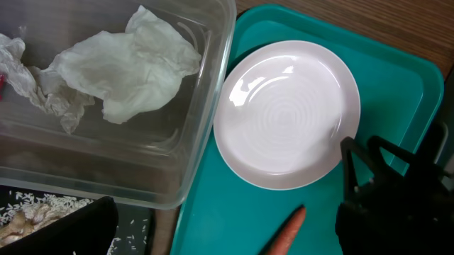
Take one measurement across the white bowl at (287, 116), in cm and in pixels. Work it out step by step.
Actual size ~ 18.6 cm
Edges: (269, 188), (307, 41)
Size in the image = sqrt((307 - 269)**2 + (188 - 41)**2) = 152 px
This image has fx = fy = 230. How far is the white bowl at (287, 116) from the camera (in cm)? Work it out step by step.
Depth = focal length * actual size / size in the image = 230 * 18.6 / 152 = 28.1 cm
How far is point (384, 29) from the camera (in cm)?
29.2
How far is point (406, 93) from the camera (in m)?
0.315
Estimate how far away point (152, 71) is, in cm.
23.8
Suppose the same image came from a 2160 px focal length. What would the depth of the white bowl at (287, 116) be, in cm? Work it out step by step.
Depth = focal length * actual size / size in the image = 2160 * 18.6 / 152 = 264.3 cm
